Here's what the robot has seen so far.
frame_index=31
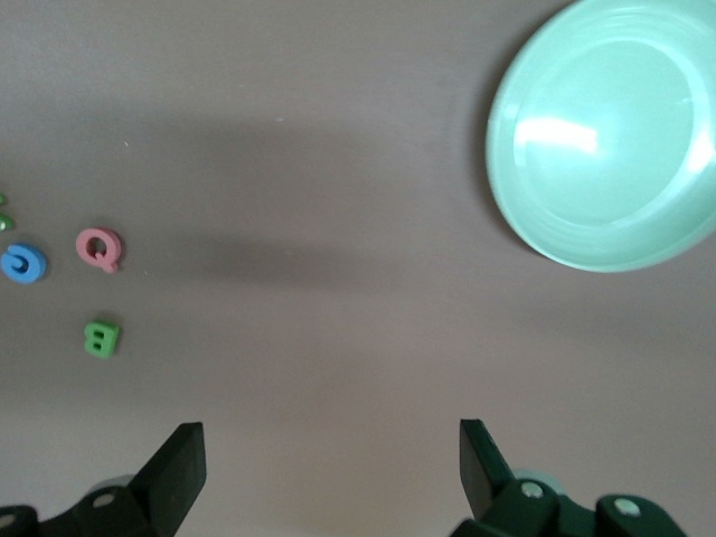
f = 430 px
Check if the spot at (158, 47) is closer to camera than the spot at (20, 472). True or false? True.
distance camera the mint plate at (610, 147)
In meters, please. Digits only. 0.328
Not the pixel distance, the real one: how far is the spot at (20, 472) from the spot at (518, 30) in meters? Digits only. 0.602
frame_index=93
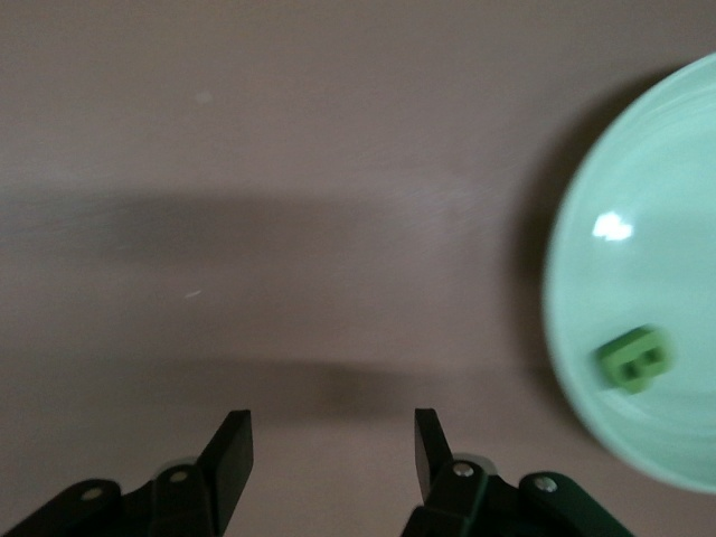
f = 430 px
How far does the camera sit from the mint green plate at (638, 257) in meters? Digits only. 0.200
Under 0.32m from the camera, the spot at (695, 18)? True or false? True.
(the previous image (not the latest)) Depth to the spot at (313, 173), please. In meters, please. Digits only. 0.340
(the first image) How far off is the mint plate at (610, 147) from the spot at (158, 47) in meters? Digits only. 0.346
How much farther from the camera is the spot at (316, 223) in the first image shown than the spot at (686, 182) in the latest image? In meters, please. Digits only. 0.155
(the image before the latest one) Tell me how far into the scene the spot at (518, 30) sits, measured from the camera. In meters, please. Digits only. 0.308
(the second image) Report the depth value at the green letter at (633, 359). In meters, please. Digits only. 0.200
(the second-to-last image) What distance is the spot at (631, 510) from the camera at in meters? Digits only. 0.093
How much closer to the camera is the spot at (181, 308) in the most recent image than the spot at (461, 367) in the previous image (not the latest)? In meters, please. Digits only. 0.196
